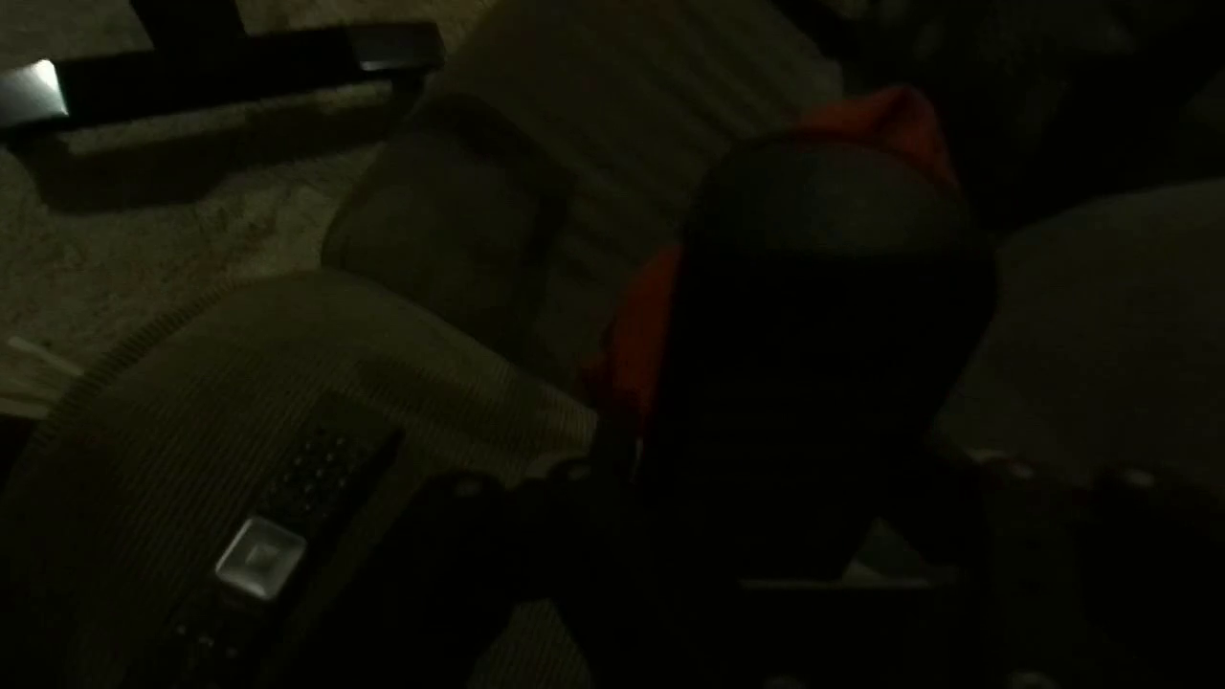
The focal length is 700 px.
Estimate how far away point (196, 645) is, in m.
0.344
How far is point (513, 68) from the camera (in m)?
0.793
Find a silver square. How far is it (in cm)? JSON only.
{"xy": [265, 551], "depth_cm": 36.3}
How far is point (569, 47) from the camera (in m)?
0.819
